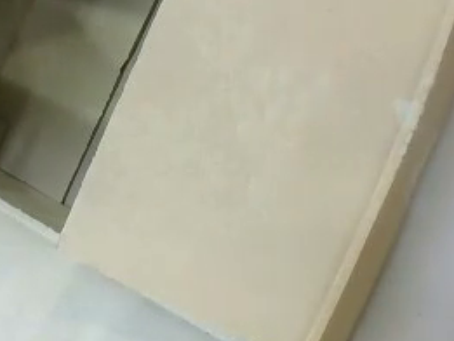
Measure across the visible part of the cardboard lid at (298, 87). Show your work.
True span ≈ 12.3 cm
Opposite edges: (151, 24), (410, 136)
Span in pixels = √((410 - 151)² + (136 - 24)²) = 282 px
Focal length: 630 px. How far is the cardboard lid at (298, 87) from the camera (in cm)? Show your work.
Distance = focal length · true span / span in pixels = 630 · 12.3 / 282 = 27.5 cm
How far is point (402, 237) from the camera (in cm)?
35.1
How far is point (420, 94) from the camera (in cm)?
25.0
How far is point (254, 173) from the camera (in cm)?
26.2
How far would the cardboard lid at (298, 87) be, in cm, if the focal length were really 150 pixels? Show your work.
Distance = focal length · true span / span in pixels = 150 · 12.3 / 282 = 6.5 cm
